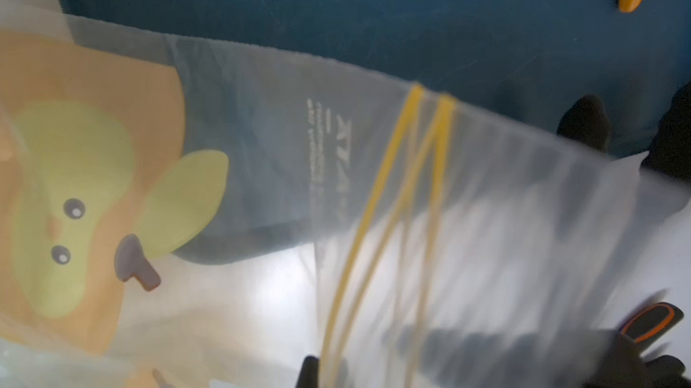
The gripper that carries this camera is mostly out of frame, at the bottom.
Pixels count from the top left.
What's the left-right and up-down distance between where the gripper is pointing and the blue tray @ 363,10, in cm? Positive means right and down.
[1.9, -9.3]
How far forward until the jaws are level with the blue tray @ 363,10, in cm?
11.5
